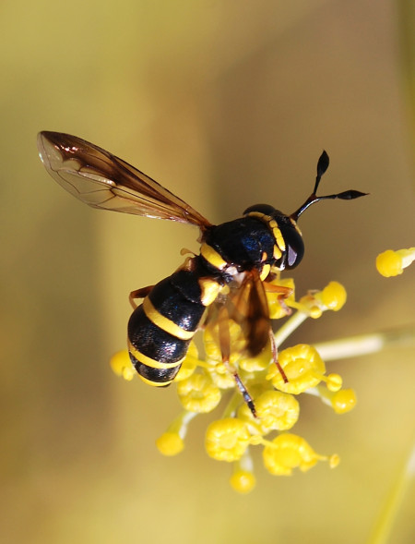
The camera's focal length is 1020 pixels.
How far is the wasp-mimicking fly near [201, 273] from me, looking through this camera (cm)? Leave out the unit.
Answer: 4.9
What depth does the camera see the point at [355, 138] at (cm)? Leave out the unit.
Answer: 6.2
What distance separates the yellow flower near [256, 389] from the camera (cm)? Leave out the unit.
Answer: 5.3
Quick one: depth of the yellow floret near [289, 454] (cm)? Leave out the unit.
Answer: 5.4
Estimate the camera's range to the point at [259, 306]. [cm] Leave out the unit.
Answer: 4.5
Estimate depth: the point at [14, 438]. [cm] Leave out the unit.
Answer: 6.3
